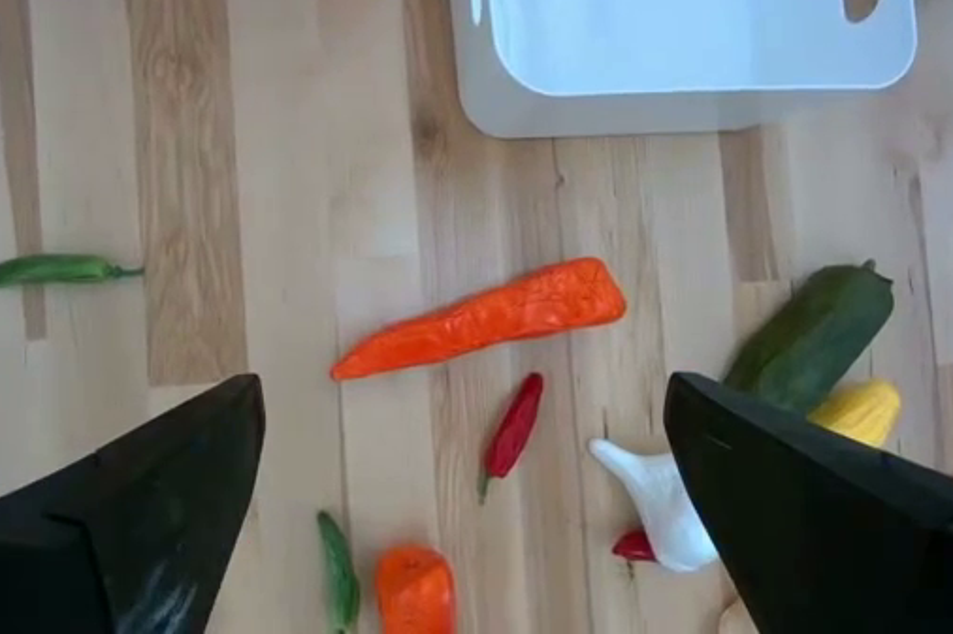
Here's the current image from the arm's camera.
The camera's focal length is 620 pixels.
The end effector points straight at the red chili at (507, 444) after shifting 4 centimeters to the right and 12 centimeters down.
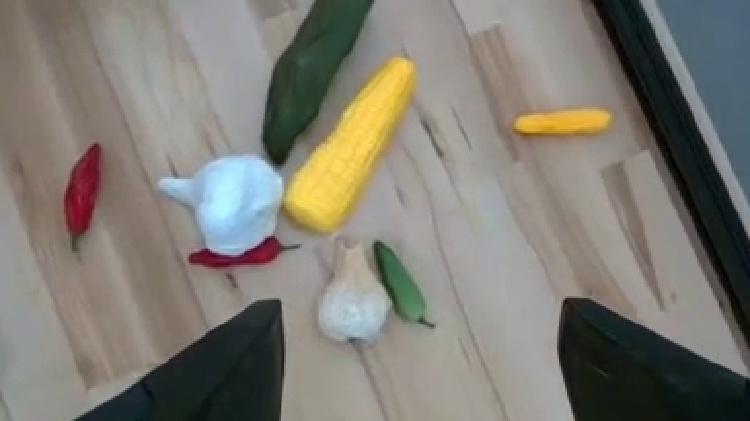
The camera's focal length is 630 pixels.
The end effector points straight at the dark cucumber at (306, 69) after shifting 5 centimeters to the left and 1 centimeter up.
